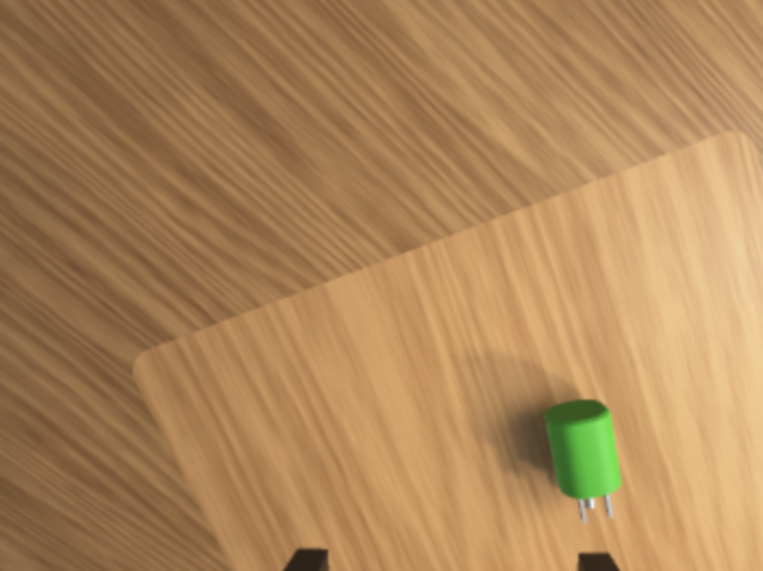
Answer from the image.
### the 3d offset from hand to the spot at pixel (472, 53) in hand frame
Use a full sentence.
Using the gripper's own axes, the move from the fingertips to the spot at pixel (472, 53) is 8 mm to the right, 173 mm up and 116 mm forward.

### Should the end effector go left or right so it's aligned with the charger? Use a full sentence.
To center on the charger, the arm must translate right.

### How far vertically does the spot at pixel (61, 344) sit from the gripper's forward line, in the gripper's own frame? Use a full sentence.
In the eye-in-hand camera, the up/down gap between the gripper's aim and the spot at pixel (61, 344) is 45 mm up.

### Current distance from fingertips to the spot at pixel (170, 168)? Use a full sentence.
From the end effector fingertips to the spot at pixel (170, 168) it is 210 mm.

